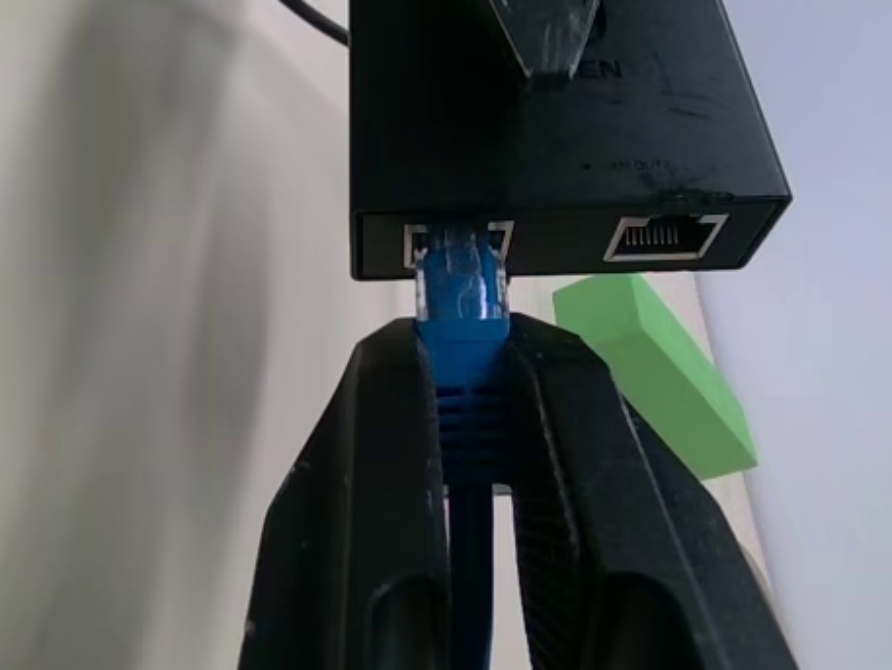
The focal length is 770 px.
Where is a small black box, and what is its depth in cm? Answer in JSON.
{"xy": [641, 165], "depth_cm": 10.3}
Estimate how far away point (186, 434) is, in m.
0.18
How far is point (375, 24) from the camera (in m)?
0.11
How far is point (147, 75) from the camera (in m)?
0.22
